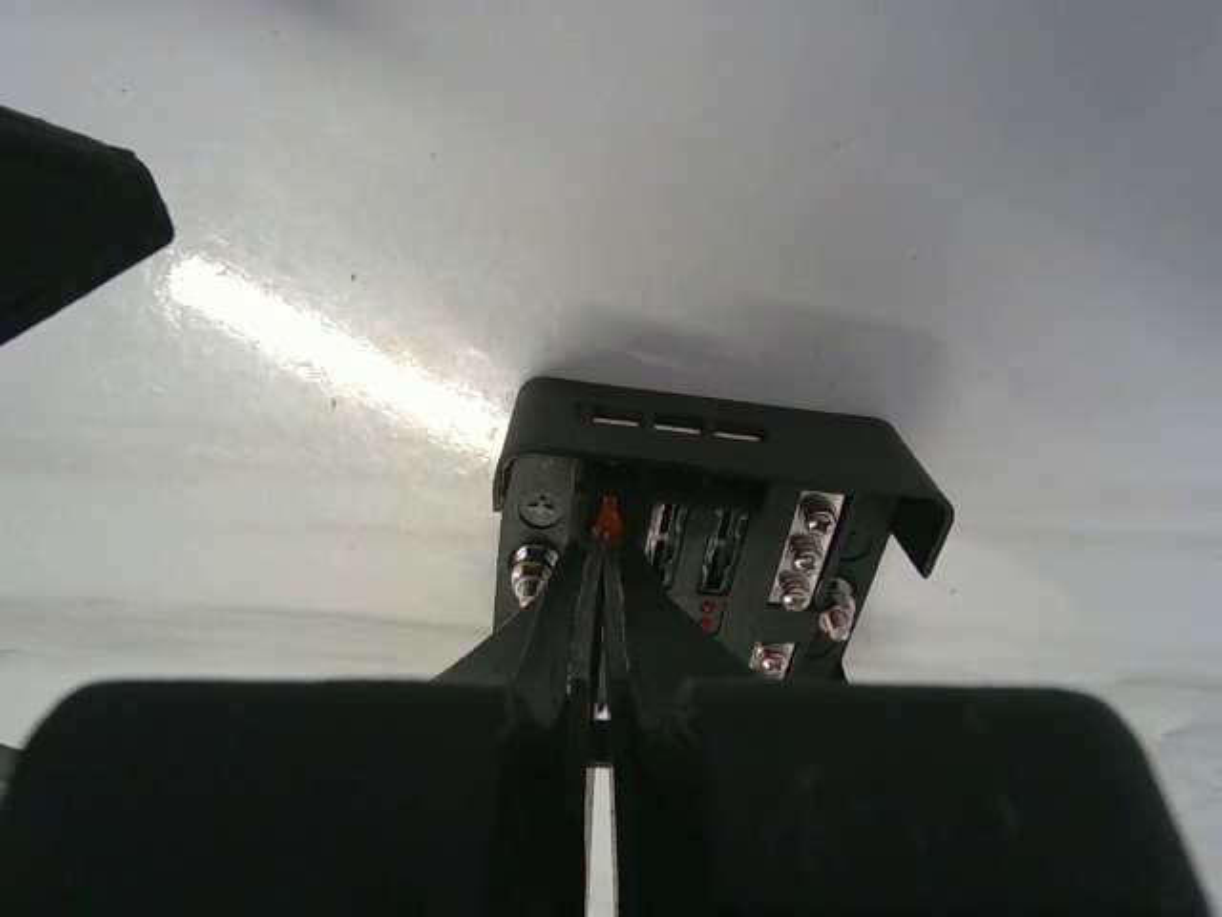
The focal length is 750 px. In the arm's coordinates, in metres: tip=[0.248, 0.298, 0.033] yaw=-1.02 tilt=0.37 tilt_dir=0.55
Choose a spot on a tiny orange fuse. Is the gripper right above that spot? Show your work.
Tiny orange fuse: at (610, 516)
Going straight down, the gripper lands at: (593, 474)
Offset right in the picture ≈ 0.004 m
Offset up in the picture ≈ 0.007 m, ignoring height (the point only appears below the landing spot because of the viewpoint)
Picture right, in the arm's axes = (cos(yaw), sin(yaw)) = (cos(-1.02), sin(-1.02)) = (0.523, -0.852)
Picture up, in the arm's axes = (-sin(yaw), cos(yaw)) = (0.852, 0.523)
Move = offset right × picture right + offset up × picture up = 0.004 × (0.523, -0.852) + 0.007 × (0.852, 0.523) = (0.008, 0.000) m
Target = tip + move = (0.248, 0.298) + (0.008, 0.000) = (0.256, 0.298) m
Length of the move = √(0.008² + 0.000²) = 0.008 m
Lined up (within 0.02 m)? 0.008 < 0.02, so yes
